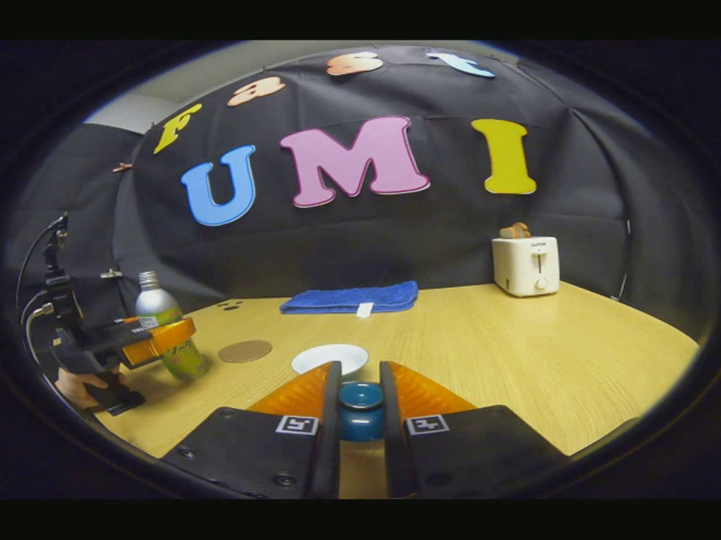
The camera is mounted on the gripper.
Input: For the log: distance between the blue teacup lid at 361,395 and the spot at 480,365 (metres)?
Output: 0.200 meters
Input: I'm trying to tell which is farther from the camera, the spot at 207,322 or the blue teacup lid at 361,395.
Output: the spot at 207,322
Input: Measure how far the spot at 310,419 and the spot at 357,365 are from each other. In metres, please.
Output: 0.164 meters
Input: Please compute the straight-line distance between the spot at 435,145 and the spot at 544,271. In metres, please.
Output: 0.461 meters
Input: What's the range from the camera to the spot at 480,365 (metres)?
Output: 0.223 meters
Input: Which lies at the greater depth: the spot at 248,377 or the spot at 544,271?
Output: the spot at 544,271
